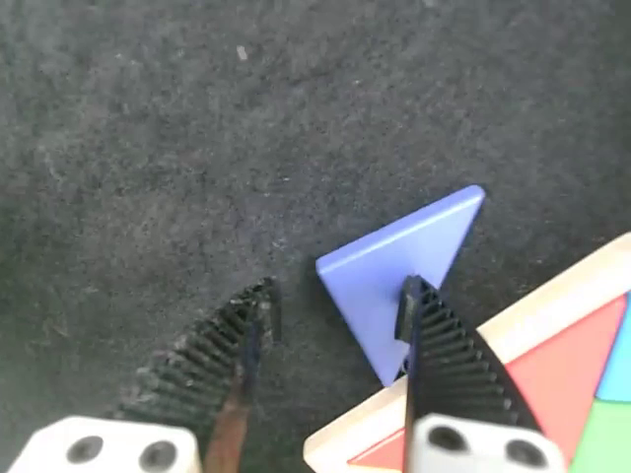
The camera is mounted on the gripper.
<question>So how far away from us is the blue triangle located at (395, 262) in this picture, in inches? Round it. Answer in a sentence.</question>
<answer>Relative to the camera, the blue triangle located at (395, 262) sits at a depth of 5 in.</answer>
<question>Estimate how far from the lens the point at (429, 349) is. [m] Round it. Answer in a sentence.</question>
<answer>The z-distance from the camera to the point at (429, 349) is 0.10 m.</answer>
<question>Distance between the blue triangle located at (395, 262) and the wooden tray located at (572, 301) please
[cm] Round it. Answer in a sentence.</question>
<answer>Between the blue triangle located at (395, 262) and the wooden tray located at (572, 301), the distance is 5 cm.</answer>
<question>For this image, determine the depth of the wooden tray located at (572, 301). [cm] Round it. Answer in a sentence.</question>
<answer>The wooden tray located at (572, 301) sits 12 cm from the camera.</answer>
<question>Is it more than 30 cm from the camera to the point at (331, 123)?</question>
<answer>Nope.</answer>
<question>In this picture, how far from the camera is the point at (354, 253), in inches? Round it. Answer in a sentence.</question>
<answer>The camera sees the point at (354, 253) at a depth of 5 in.</answer>
